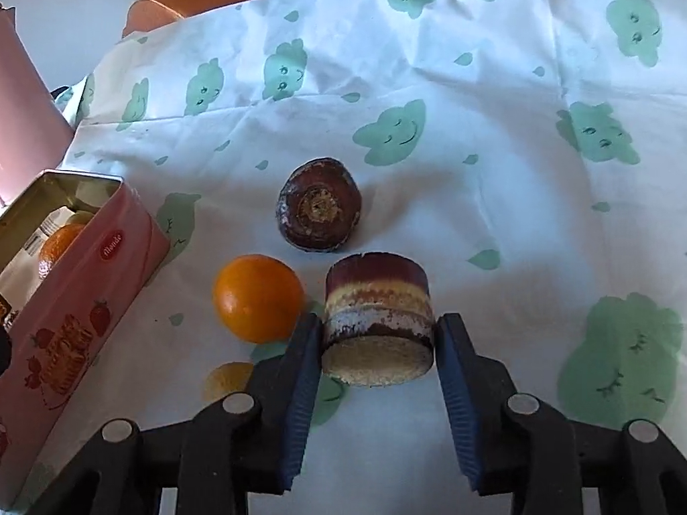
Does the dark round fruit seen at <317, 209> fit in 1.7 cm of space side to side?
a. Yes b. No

b

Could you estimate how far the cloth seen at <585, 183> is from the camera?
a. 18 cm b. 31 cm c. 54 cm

a

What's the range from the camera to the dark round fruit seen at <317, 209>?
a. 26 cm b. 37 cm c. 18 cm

c

